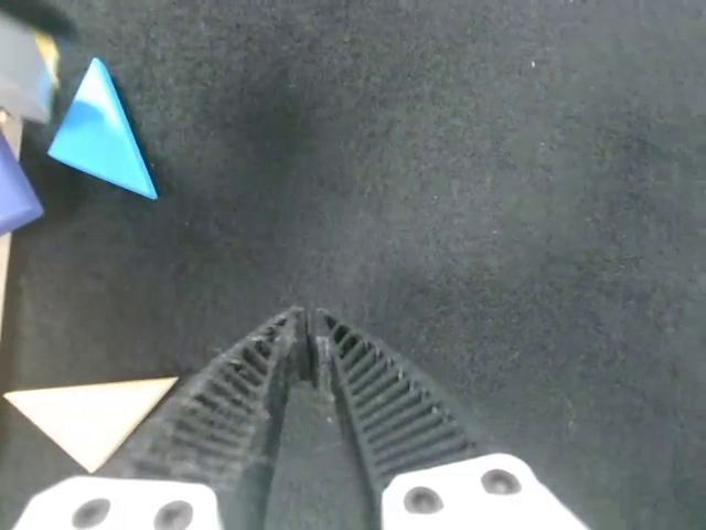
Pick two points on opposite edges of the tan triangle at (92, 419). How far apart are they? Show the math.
Actual size ≈ 2.5 cm
Opposite edges: (90, 384), (97, 469)
Apparent size = √((97 - 90)² + (469 - 384)²) = 85 px
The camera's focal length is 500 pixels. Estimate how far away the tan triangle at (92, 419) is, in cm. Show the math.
Depth = focal length · actual size / apparent size = 500 · 2.5 / 85 = 14.7 cm
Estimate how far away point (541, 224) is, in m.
0.167
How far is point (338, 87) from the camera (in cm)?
16.8
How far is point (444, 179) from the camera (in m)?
0.166
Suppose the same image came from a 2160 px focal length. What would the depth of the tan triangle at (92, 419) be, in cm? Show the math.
Depth = focal length · actual size / apparent size = 2160 · 2.5 / 85 = 63.5 cm
